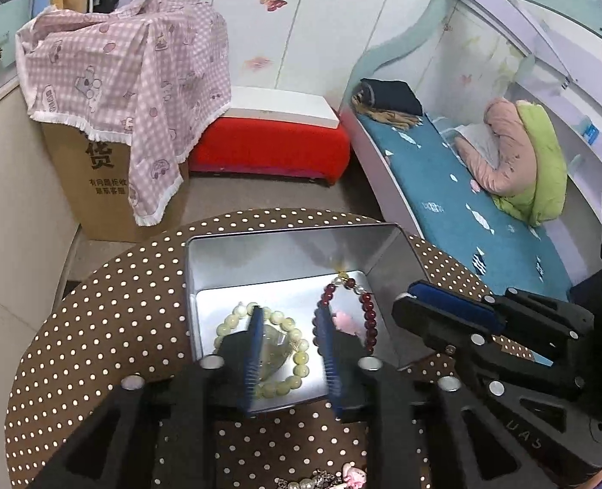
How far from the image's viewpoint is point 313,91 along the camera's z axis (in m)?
1.28

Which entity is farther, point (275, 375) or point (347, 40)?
point (347, 40)

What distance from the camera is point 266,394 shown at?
150 mm

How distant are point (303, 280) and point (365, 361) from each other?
13.3 cm

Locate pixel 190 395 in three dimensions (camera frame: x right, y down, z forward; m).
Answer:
(-0.031, 0.043, 0.061)

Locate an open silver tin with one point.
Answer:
[291,234]

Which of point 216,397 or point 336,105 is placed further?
point 336,105

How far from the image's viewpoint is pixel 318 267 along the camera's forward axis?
0.656 ft

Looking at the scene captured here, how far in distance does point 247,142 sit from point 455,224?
2.993 ft

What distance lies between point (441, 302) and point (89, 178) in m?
0.99

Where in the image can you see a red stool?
(270,144)

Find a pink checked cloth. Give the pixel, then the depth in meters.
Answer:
(120, 89), 0.429 meters

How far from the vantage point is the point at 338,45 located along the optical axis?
106.4 cm

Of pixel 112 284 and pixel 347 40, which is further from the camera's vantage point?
pixel 347 40

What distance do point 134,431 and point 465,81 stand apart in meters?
1.92

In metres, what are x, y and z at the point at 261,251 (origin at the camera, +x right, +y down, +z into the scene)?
(-0.024, 0.004, 0.161)

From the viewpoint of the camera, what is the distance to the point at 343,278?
21.9 cm

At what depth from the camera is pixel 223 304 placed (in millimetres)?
182

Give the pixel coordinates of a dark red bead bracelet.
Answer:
(370, 319)

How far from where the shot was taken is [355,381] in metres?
0.07

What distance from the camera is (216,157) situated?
1.14 m

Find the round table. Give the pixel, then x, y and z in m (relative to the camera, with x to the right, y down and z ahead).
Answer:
(112,302), at (-0.143, 0.044, 0.160)

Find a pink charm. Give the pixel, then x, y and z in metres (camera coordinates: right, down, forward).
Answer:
(345, 322), at (0.034, 0.059, 0.196)
